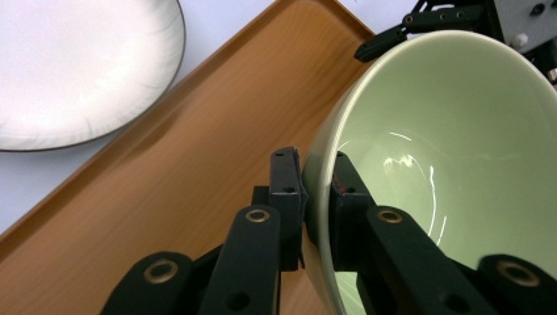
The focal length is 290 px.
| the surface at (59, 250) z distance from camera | 18 cm |
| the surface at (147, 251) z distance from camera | 19 cm |
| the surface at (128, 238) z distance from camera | 19 cm |
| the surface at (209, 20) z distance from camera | 25 cm |
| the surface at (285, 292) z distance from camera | 21 cm |
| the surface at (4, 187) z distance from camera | 18 cm |
